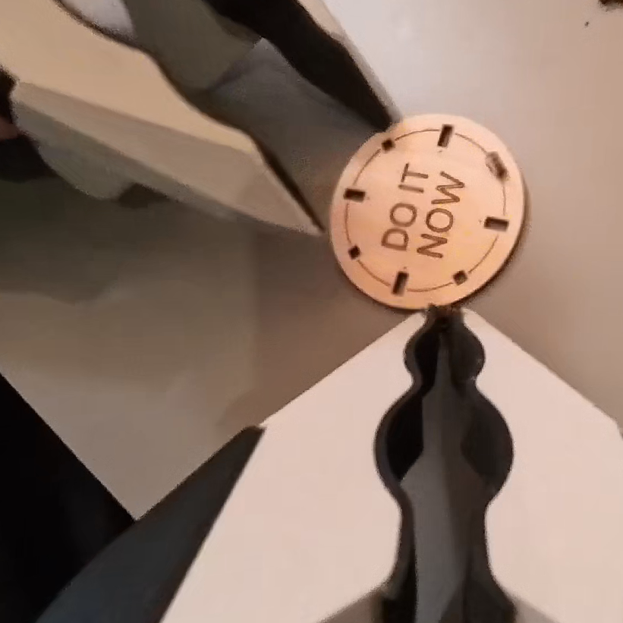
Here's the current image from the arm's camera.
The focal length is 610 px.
Which is further off, the surface at 203,437 or the surface at 289,596?

The surface at 203,437

Which is further off, the surface at 150,345 or the surface at 182,514?

The surface at 150,345

Which is further off, the surface at 469,235 or the surface at 50,221?

The surface at 50,221

Could you tell me how far apart the surface at 182,514 and the surface at 67,423 really are in centimetres?

Around 13.3 centimetres

Estimate how far from the lens the surface at 67,423 is. I need it in centimetres.

Around 20.4 centimetres

